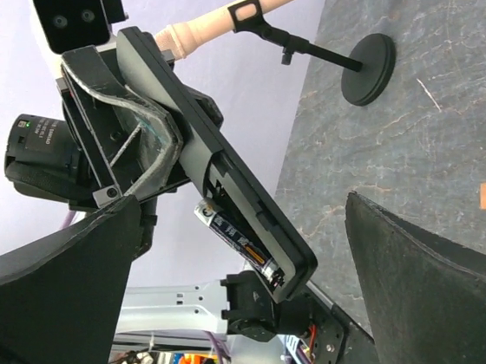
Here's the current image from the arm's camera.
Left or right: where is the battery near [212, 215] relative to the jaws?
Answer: left
